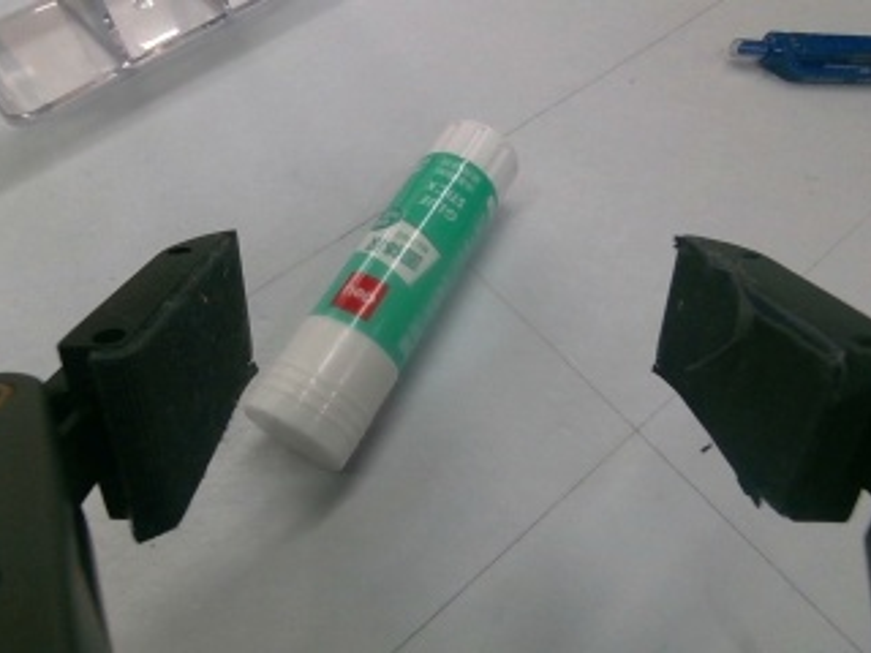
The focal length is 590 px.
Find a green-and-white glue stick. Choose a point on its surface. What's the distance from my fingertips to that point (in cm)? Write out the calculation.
Where the fingertips would meet: at (442, 301), depth ≈ 10.8 cm
Green-and-white glue stick: at (314, 401), depth ≈ 12.5 cm
Forward = object depth − fingertip depth = 12.5 − 10.8 = 1.7 cm
Right of the fingertips ≈ -2.6 cm
Down from the fingertips ≈ 2.0 cm
Straight-line distance = √(forward² + right² + down²) = √(1.7² + (-2.6)² + 2.0²) = 3.7 cm
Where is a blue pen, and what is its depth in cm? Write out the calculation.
Location: (804, 58)
Edge pixels: (861, 36), (861, 82)
Apparent size = 82 − 36 = 46 px
Real size ≈ 1.5 cm
Distance from the camera = focal length × real size ÷ apparent size = 590 × 1.5 ÷ 46 = 19.2 cm
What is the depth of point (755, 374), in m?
0.085
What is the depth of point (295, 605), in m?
0.126
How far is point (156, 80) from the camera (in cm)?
20.3
